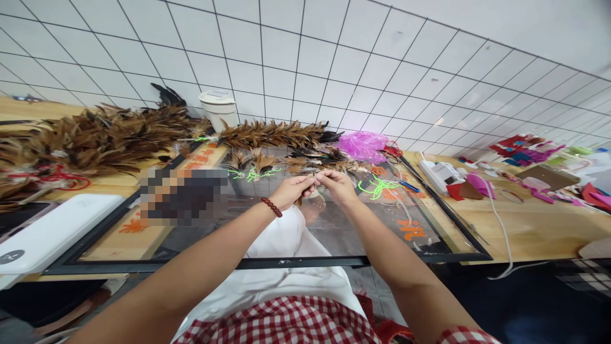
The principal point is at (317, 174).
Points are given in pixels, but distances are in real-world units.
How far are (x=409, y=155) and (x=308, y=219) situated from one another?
0.821 m

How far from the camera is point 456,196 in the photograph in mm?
530

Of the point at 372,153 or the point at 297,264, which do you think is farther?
the point at 372,153

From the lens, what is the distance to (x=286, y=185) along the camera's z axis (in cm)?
31.4

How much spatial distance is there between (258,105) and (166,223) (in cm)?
52.4

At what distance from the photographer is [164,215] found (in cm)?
29.6

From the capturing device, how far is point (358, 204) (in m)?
0.319

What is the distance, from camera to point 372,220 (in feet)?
0.975

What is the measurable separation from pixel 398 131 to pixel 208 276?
0.808m

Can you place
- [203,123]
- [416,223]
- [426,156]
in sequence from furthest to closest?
[426,156] → [203,123] → [416,223]

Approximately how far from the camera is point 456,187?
1.682 ft

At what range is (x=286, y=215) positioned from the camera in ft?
1.448

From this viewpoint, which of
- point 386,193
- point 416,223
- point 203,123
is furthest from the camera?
point 203,123

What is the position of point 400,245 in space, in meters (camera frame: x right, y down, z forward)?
(0.147, 0.168, 0.268)

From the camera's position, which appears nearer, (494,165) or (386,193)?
(386,193)

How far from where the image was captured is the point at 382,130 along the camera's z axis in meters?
0.659

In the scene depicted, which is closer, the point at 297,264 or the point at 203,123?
the point at 297,264

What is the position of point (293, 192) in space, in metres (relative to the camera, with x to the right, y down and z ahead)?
(-0.050, 0.051, 0.304)

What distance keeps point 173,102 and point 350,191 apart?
0.671 metres

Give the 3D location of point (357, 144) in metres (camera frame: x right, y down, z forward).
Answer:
(0.145, -0.143, 0.556)

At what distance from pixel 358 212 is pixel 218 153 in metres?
0.456

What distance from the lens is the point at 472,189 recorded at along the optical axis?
0.577 meters

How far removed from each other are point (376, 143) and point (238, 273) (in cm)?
65.3
